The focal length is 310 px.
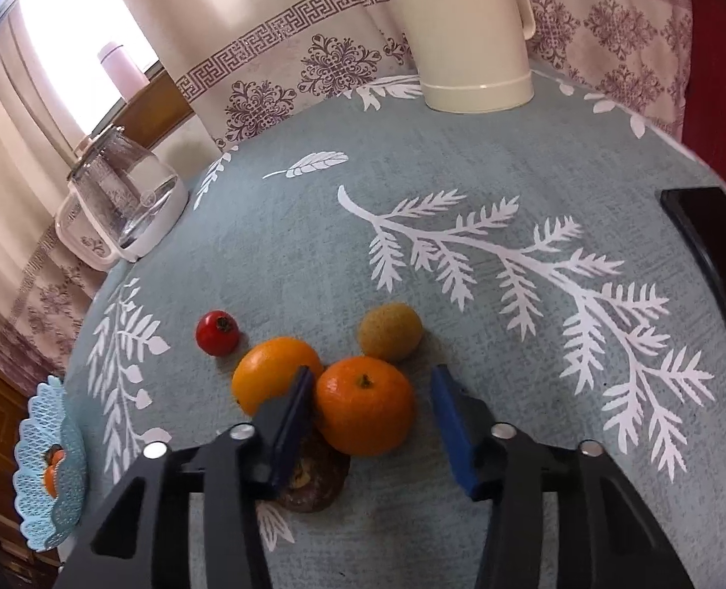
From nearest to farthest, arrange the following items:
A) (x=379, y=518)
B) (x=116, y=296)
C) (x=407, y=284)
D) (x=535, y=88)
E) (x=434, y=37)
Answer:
(x=379, y=518)
(x=407, y=284)
(x=434, y=37)
(x=535, y=88)
(x=116, y=296)

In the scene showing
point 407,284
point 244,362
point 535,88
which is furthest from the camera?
point 535,88

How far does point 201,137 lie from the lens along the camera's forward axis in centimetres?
49.2

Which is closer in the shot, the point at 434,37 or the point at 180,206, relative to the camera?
the point at 434,37

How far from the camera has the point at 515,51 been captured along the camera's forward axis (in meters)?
0.196

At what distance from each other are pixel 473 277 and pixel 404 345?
0.170 feet

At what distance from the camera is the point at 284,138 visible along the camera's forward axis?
0.370 meters

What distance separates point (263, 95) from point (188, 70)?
0.147 meters

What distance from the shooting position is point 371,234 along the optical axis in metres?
0.191

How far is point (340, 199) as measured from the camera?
0.226 metres

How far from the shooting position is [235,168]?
1.247ft

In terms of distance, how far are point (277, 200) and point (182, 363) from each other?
0.536ft

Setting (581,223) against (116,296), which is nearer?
(581,223)

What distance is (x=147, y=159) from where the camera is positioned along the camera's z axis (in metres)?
0.346

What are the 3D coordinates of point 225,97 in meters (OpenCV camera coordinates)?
(-0.233, -0.329, 0.401)

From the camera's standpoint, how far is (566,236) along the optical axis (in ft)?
0.448

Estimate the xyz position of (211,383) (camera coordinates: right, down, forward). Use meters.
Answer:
(-0.099, 0.058, 0.178)

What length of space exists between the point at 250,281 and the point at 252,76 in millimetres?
420

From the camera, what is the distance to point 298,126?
379 mm

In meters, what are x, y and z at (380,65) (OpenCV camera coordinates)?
(0.026, -0.369, 0.395)

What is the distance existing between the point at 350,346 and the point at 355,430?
58mm

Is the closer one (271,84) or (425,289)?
(425,289)

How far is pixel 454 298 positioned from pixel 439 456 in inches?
2.92
